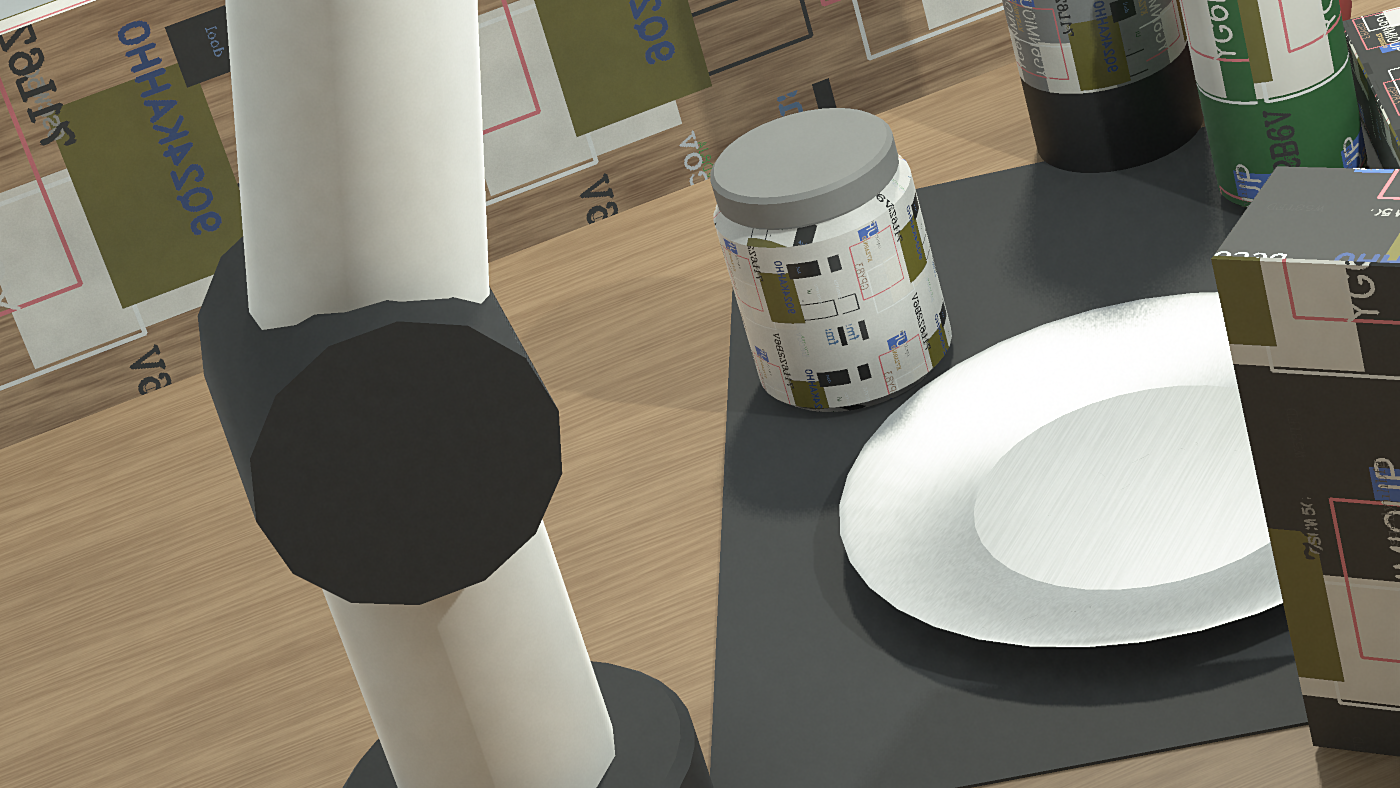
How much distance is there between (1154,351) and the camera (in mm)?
1350

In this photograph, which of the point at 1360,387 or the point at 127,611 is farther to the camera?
the point at 127,611

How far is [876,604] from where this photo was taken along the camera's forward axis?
4.163 ft

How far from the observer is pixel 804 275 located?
135.3cm

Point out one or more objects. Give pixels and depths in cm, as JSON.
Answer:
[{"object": "jar", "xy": [829, 260], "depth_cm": 134.9}]

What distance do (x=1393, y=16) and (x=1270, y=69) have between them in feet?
0.334

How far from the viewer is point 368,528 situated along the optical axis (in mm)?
1062

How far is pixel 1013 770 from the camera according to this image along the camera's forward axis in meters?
1.163

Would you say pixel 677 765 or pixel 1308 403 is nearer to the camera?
pixel 1308 403

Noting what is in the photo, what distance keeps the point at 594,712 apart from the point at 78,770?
0.260 meters

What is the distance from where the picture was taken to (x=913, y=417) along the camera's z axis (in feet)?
4.415

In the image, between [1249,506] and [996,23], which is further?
[996,23]

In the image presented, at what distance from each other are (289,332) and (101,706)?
1.131 ft

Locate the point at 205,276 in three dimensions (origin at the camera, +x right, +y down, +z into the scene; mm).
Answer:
(-249, -59, 1721)

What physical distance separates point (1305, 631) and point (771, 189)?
1.098 feet

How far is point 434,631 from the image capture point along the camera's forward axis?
110.4cm

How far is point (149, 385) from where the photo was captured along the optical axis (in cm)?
173.7

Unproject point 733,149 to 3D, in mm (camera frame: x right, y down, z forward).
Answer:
(14, -99, 1388)
